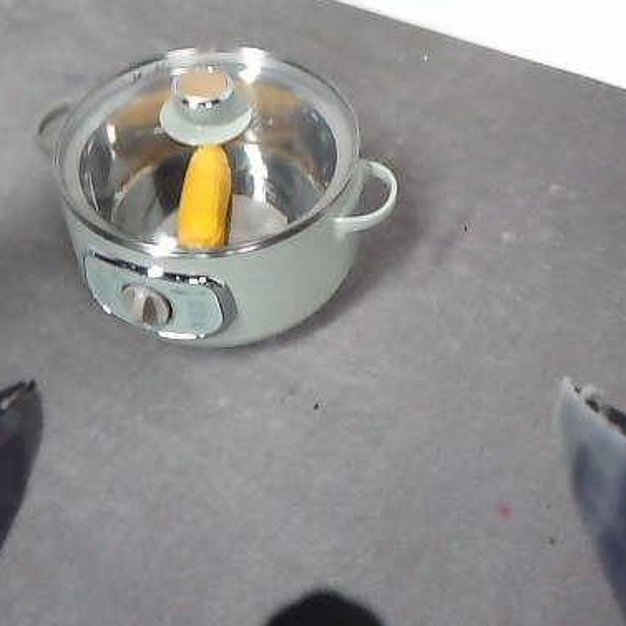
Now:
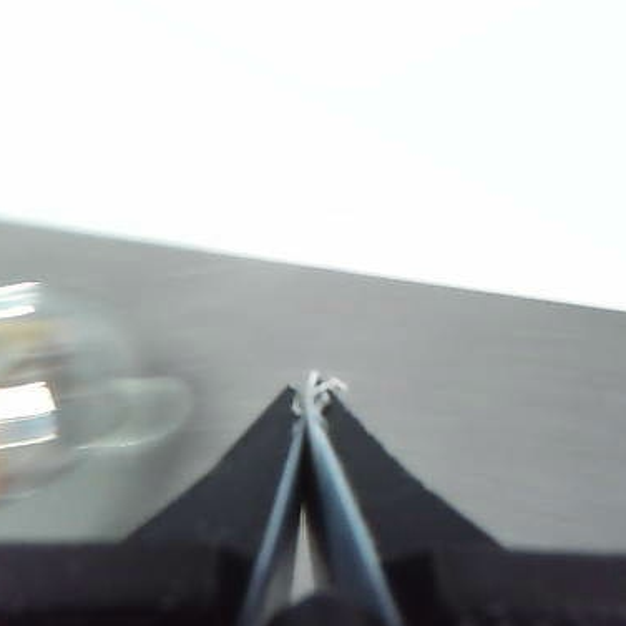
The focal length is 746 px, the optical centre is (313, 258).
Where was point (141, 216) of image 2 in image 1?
out of view
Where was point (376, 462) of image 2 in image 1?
on the gripper
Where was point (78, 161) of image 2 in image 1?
out of view
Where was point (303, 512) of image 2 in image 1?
on the gripper
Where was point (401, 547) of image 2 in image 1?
on the gripper
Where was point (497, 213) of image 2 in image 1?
out of view
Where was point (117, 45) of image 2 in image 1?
out of view
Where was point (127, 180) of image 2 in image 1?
out of view
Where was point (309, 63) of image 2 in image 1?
out of view
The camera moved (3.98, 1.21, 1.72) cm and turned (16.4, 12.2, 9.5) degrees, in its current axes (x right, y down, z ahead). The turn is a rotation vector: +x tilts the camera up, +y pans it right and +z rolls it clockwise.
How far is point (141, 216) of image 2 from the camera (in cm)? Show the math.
Same point in image 1: out of view, so can't triangulate
Estimated depth ≈ 95.5 cm
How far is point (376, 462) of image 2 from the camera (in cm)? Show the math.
Same point in image 1: it moves with the camera, so can't triangulate
Estimated depth ≈ 10.0 cm
